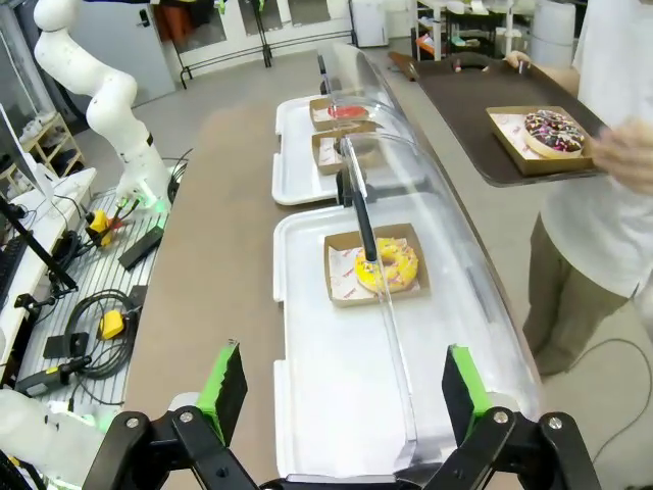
Q: From this vantage point, how far off is the surface at column 325, row 385? Answer in millimeters. No need to be exact.
A: 463
Q: How far does the camera sit from the surface at column 406, row 272? Answer in millimeters. No need to be exact.
A: 526
Q: Okay, the surface at column 266, row 90 versus the surface at column 392, row 276: which one's closer to the camera?
A: surface at column 392, row 276
Q: 4000 millimeters — is the surface at column 401, row 87 closer than that to the camera? Answer yes or no.
A: yes
Q: Compare the depth of the surface at column 467, row 32 and the surface at column 292, row 229. Which is farther?
A: surface at column 467, row 32
